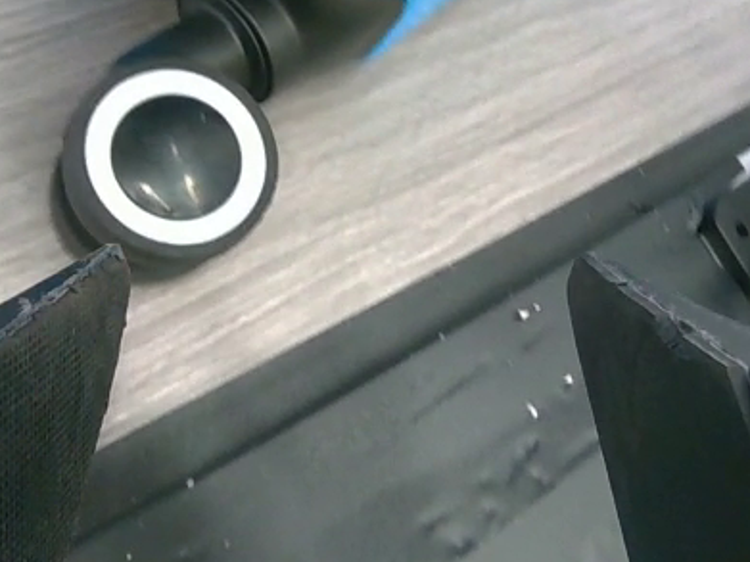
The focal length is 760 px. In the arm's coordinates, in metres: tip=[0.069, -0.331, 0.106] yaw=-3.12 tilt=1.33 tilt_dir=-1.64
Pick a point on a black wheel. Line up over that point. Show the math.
Black wheel: at (169, 154)
Where the gripper would land: (256, 368)
Error right in the picture: about -0.036 m
Error up in the picture: about 0.041 m
Picture right, in the arm's axes = (cos(yaw), sin(yaw)) = (cos(-3.12), sin(-3.12)) = (-1.000, -0.022)
Picture up, in the arm's axes = (-sin(yaw), cos(yaw)) = (0.022, -1.000)
Move = error right * picture right + error up * picture up = -0.036 * (-1.000, -0.022) + 0.041 * (0.022, -1.000) = (0.037, -0.040) m
New position = tip + move = (0.069, -0.331) + (0.037, -0.040) = (0.106, -0.371) m
Distance to move = sqrt(0.037^2 + (-0.040)^2) = 0.054 m
Already lined up (within 0.02 m)? 0.054 >= 0.02, so no
